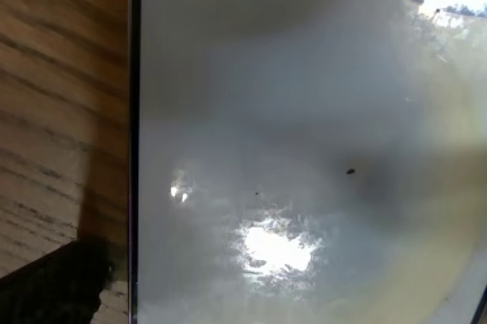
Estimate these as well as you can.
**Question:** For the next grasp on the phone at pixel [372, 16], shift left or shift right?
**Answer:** right

